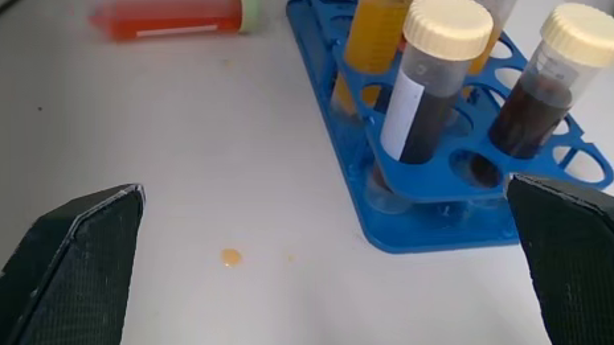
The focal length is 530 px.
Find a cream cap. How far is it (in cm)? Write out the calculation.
Pixel: (449, 25)
Endpoints: (408, 13), (487, 39)
Span in pixels = √((487 − 408)² + (39 − 13)²) = 83 px
True span ≈ 3.2 cm
Distance = focal length × true span ÷ span in pixels = 530 × 3.2 ÷ 83 = 20.4 cm
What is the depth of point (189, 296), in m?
0.233
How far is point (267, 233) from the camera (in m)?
0.264
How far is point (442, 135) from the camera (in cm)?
26.8
